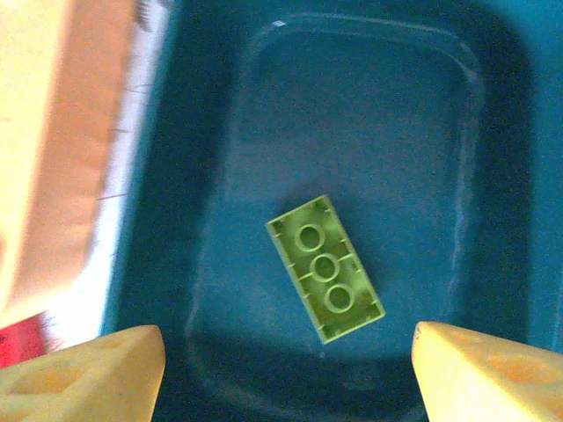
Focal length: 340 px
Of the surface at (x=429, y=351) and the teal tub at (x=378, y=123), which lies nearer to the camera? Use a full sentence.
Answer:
Out of the surface at (x=429, y=351) and the teal tub at (x=378, y=123), closest to the camera is the surface at (x=429, y=351).
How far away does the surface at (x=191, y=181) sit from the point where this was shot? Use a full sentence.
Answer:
Along the camera's viewing axis, the surface at (x=191, y=181) is 17.2 cm out.
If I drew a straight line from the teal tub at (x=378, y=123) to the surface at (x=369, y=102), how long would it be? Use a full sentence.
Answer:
The surface at (x=369, y=102) lies at a distance from the teal tub at (x=378, y=123) of about 1.3 cm.
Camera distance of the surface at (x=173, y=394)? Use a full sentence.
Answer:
Relative to the camera, the surface at (x=173, y=394) sits at a depth of 16.3 cm.
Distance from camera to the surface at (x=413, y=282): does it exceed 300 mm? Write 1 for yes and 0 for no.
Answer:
0
